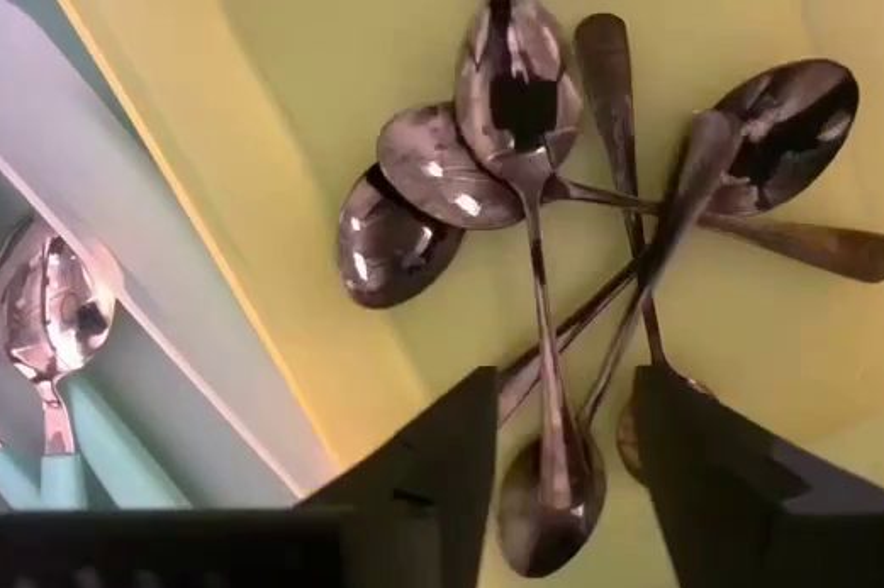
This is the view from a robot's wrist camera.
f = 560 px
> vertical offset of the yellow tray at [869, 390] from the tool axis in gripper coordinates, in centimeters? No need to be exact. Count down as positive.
4
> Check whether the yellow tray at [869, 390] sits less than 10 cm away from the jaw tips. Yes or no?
no
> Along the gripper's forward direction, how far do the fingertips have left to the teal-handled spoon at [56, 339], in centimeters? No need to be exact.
7
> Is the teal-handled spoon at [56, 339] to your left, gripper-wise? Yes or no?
yes
